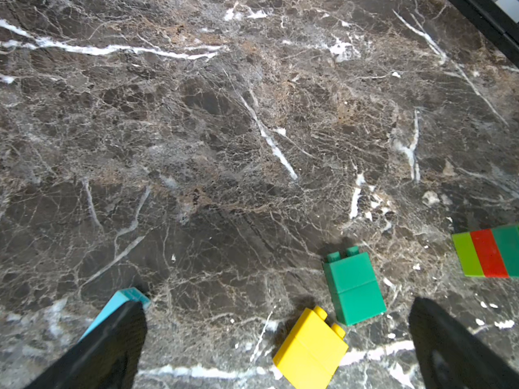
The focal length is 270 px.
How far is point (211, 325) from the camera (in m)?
0.184
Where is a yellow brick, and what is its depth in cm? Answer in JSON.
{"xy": [309, 357], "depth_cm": 17.3}
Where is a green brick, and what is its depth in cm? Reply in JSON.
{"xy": [509, 241], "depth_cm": 18.8}
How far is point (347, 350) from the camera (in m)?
0.192
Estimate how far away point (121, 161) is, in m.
0.210
